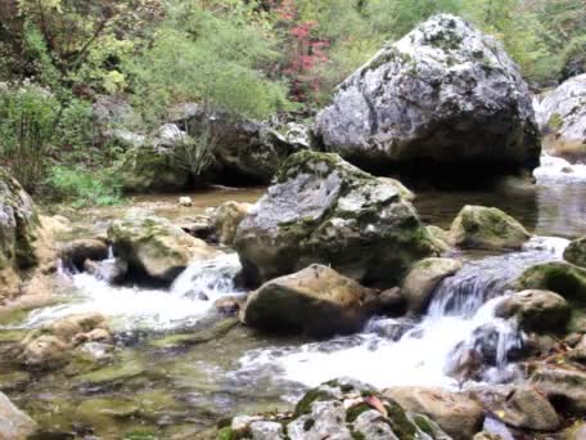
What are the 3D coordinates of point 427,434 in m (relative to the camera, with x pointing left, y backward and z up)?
(-0.62, -3.14, -0.99)

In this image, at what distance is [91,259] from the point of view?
9.07m

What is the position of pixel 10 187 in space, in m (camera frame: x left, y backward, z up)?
(3.79, -8.78, 0.44)

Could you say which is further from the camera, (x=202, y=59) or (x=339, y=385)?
(x=202, y=59)

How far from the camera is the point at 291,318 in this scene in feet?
21.4

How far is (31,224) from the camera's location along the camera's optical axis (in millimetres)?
8777

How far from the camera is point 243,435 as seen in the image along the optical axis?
301cm

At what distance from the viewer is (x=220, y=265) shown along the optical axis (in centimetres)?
828

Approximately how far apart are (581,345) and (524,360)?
0.45 meters

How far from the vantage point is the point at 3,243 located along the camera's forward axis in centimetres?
795

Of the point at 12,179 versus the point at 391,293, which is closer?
the point at 391,293

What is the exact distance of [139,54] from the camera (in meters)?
17.4

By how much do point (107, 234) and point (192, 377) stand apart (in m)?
4.57

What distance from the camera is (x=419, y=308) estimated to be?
22.2 ft

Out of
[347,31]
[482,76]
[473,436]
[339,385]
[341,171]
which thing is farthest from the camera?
[347,31]

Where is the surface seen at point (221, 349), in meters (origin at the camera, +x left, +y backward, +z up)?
(0.67, -6.20, -1.20)

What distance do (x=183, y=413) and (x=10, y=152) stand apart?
860cm

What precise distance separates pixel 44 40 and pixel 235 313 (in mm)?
12712

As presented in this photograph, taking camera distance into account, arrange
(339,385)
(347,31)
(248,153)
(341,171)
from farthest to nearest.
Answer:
(347,31) > (248,153) > (341,171) > (339,385)

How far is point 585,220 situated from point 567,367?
19.7 feet

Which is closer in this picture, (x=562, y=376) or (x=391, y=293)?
(x=562, y=376)

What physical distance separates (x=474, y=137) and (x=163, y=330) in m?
8.28

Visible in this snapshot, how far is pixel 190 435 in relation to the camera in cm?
435
